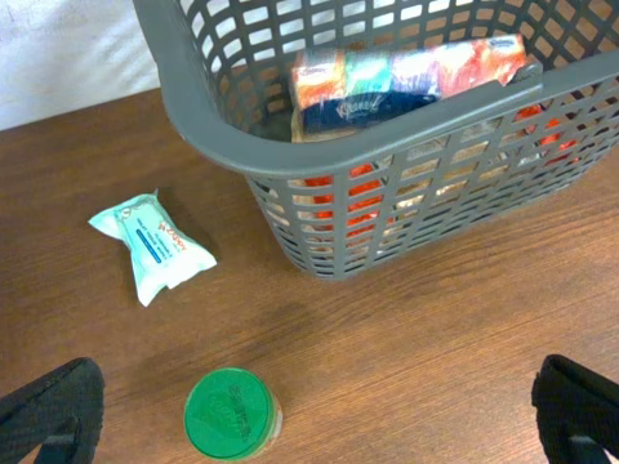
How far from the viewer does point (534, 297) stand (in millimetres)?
429

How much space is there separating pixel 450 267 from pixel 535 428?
388 mm

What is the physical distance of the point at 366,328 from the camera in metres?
0.429

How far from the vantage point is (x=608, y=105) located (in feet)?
0.939

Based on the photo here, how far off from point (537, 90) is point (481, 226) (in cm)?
29.8

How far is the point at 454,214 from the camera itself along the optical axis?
384 mm

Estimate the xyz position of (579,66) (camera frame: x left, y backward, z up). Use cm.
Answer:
(-14.4, -21.3, 8.8)

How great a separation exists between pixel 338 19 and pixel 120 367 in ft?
1.396

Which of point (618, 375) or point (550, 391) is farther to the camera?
point (618, 375)

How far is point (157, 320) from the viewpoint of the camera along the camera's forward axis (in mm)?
450

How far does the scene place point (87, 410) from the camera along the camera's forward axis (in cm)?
7.9

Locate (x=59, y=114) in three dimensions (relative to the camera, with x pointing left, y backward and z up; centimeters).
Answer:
(35.0, -60.7, 16.6)

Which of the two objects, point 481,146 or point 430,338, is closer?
point 481,146

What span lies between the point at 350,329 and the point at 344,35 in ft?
1.064

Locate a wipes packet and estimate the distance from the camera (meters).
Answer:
[152,245], 0.456 meters

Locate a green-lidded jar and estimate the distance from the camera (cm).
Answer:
[230, 413], 32.1 cm

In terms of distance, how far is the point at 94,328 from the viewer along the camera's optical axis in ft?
1.478

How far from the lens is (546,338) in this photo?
40.8 cm

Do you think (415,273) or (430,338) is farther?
(415,273)
